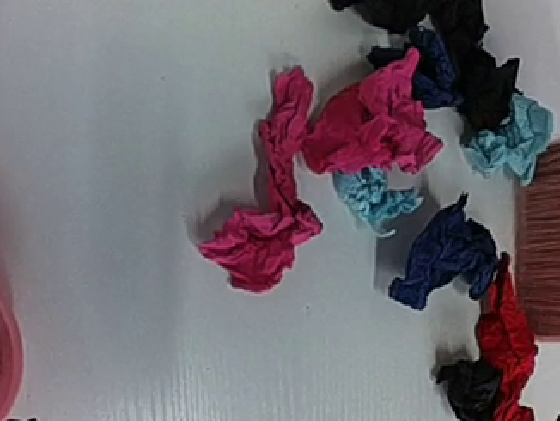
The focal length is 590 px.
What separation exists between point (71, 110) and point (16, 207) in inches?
1.93

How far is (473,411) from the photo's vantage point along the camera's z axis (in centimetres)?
28.2

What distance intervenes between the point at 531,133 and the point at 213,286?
196 mm

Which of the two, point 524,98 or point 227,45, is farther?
point 524,98

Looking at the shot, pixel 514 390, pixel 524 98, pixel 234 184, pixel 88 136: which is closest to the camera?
pixel 88 136

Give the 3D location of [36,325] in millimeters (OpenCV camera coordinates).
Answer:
(-102, 49, 229)

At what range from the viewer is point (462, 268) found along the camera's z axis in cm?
29.3

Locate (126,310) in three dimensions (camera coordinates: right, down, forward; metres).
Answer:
(-0.066, 0.043, 0.244)

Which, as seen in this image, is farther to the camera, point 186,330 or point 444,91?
point 444,91

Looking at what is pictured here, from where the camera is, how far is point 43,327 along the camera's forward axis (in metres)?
0.230

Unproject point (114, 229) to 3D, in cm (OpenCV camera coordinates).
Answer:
(-7.1, 0.9, 24.7)

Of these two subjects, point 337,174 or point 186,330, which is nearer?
point 186,330

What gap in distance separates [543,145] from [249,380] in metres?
0.209

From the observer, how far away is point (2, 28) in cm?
23.8

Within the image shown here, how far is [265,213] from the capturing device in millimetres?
269

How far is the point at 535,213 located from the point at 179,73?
21.4cm

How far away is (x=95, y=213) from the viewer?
245mm

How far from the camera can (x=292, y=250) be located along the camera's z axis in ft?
0.831

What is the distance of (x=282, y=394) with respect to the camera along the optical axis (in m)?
0.264

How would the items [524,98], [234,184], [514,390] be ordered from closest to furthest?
1. [234,184]
2. [514,390]
3. [524,98]

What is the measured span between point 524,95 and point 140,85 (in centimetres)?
24.1

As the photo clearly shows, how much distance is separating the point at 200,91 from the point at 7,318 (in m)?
0.134

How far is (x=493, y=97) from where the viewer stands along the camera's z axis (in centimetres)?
31.2
